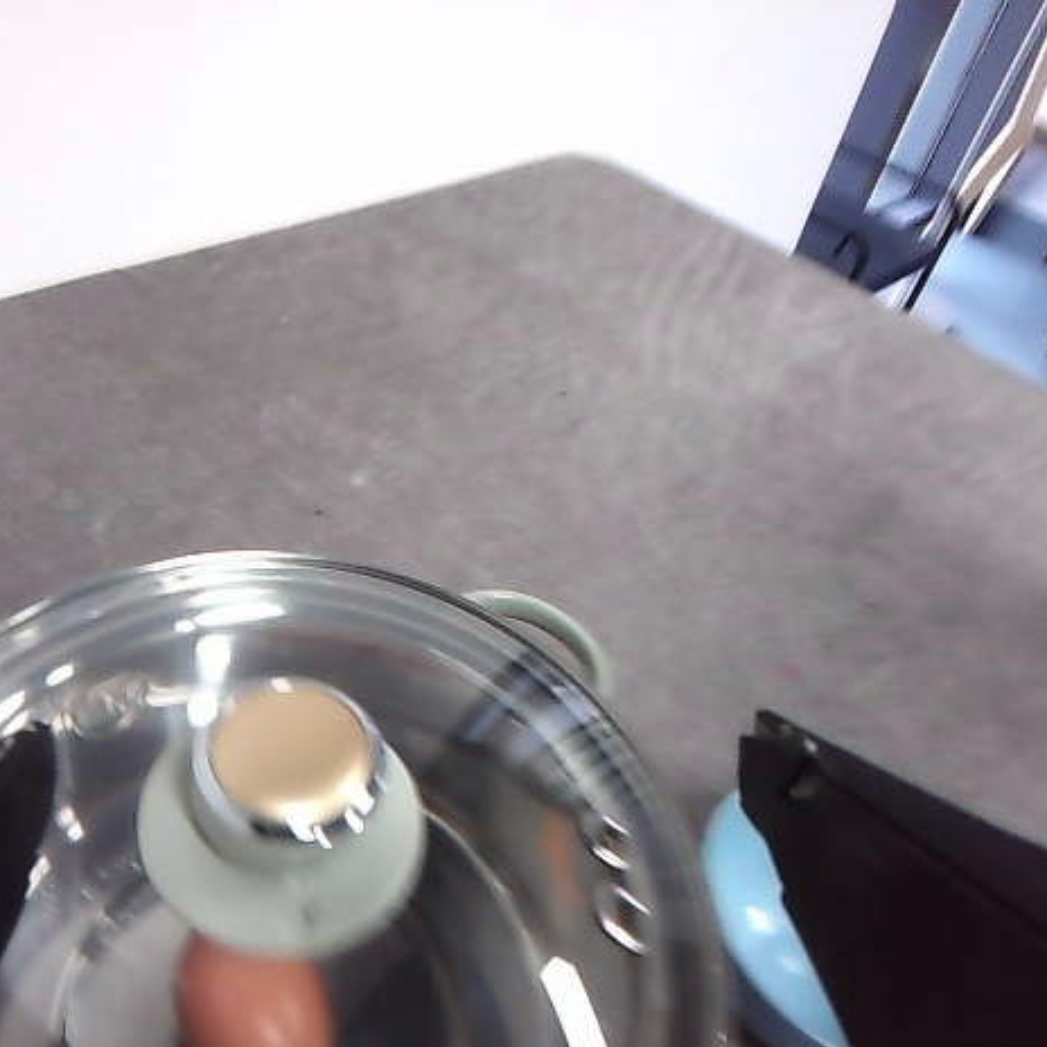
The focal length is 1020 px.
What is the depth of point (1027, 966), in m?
0.083
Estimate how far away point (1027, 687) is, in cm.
56.7
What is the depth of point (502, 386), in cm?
71.4
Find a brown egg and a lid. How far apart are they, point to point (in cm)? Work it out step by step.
Brown egg: at (253, 1014), depth ≈ 31.0 cm
Lid: at (353, 829), depth ≈ 25.5 cm
Gap across the image ≈ 7.8 cm
Depth gap = 31.0 − 25.5 = 5.5 cm
Total distance = √(gap across the image² + depth gap²) = √(7.8² + 5.5²) = 9.5 cm
